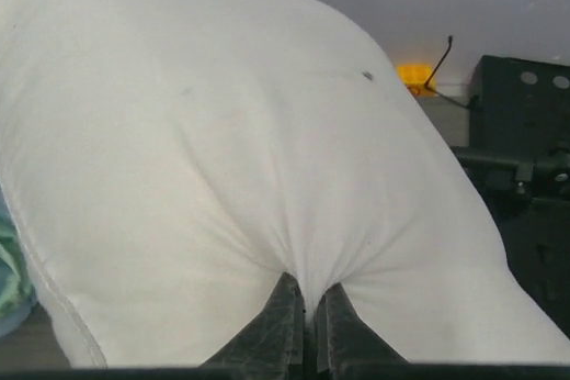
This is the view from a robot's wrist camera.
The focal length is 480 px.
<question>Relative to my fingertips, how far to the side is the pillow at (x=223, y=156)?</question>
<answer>0.032 m left</answer>
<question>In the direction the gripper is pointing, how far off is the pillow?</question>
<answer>approx. 0.047 m</answer>
